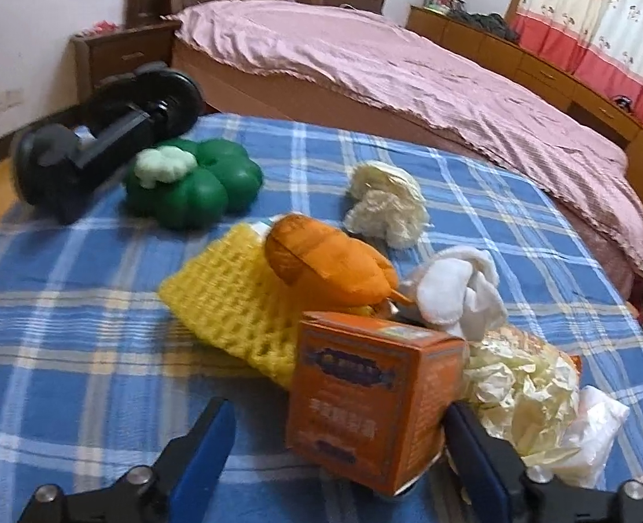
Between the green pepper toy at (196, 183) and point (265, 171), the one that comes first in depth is the green pepper toy at (196, 183).
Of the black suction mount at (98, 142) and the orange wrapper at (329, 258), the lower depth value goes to the orange wrapper.
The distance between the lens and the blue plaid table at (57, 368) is 0.131 meters.
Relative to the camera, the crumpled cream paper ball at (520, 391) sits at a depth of 0.116 meters.
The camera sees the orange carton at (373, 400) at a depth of 0.095 meters.
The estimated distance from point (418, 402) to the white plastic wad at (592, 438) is 0.122 meters.
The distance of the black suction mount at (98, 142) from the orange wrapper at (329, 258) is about 0.190 meters.
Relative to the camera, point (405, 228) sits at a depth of 0.226 meters.
